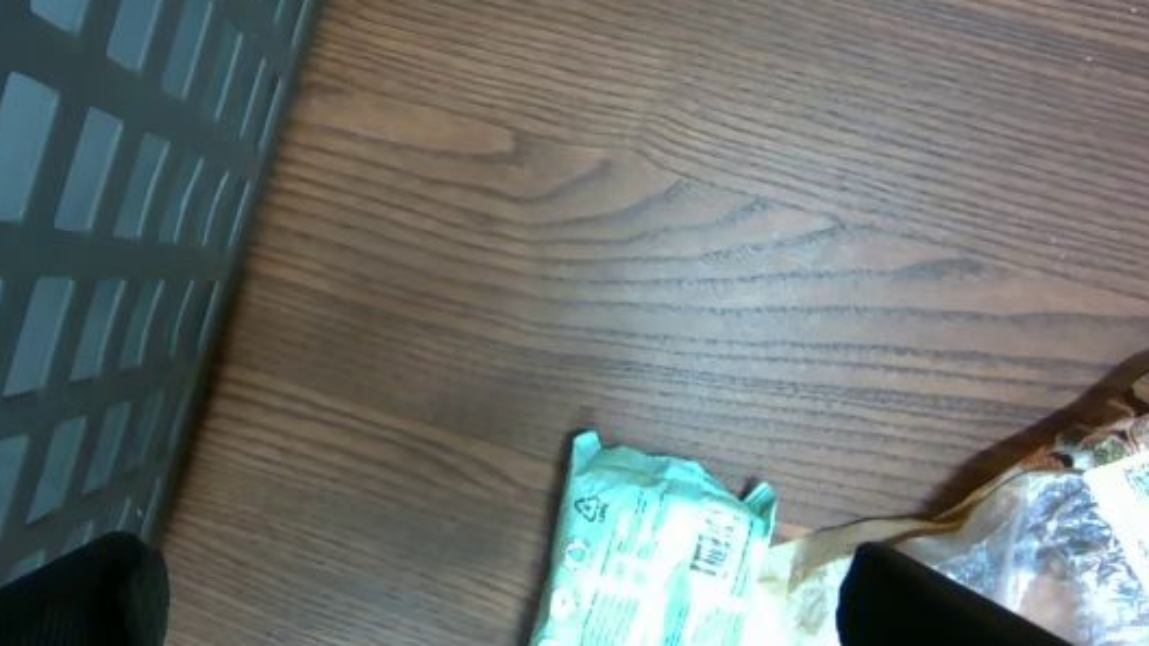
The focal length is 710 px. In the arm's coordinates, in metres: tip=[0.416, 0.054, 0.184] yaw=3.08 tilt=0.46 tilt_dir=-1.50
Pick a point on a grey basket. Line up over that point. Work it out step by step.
Grey basket: pixel (46, 75)
Where the gripper would land: (519, 411)
Error right in the picture ≈ -0.084 m
Error up in the picture ≈ 0.080 m
Picture right, in the arm's axes = (cos(yaw), sin(yaw)) = (cos(3.08), sin(3.08)) = (-0.998, 0.062)
Picture up, in the arm's axes = (-sin(yaw), cos(yaw)) = (-0.062, -0.998)
Move = error right × picture right + error up × picture up = -0.084 × (-0.998, 0.062) + 0.080 × (-0.062, -0.998) = (0.079, -0.085) m
New position = tip + move = (0.416, 0.054) + (0.079, -0.085) = (0.495, -0.031) m
Length of the move = √(0.079² + (-0.085)²) = 0.116 m
Already lined up (within 0.02 m)? 0.116 ≥ 0.02, so no
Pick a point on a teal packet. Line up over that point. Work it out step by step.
Teal packet: pixel (660, 542)
Where the gripper would land: (519, 411)
Error right in the picture ≈ 0.053 m
Error up in the picture ≈ -0.045 m
Picture right, in the arm's axes = (cos(yaw), sin(yaw)) = (cos(3.08), sin(3.08)) = (-0.998, 0.062)
Picture up, in the arm's axes = (-sin(yaw), cos(yaw)) = (-0.062, -0.998)
Move = error right × picture right + error up × picture up = 0.053 × (-0.998, 0.062) + (-0.045) × (-0.062, -0.998) = (-0.050, 0.048) m
New position = tip + move = (0.416, 0.054) + (-0.050, 0.048) = (0.366, 0.102) m
Length of the move = √((-0.050)² + 0.048²) = 0.069 m
Already lined up (within 0.02 m)? 0.069 ≥ 0.02, so no
